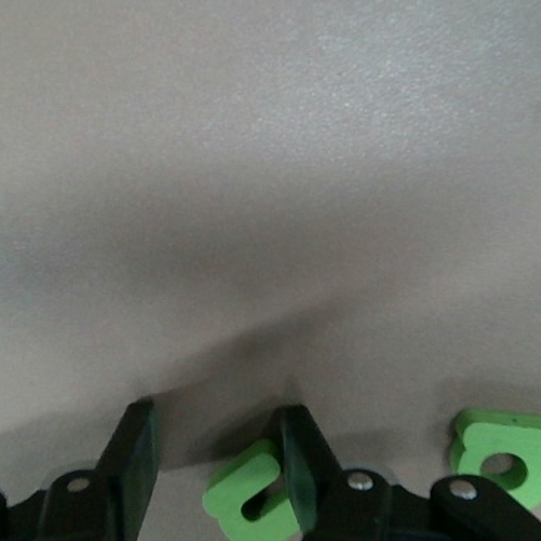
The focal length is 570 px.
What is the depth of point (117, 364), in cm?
15.3
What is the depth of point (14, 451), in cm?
15.7
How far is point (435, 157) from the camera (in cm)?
14.3
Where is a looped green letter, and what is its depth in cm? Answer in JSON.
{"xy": [252, 472], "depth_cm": 14.7}
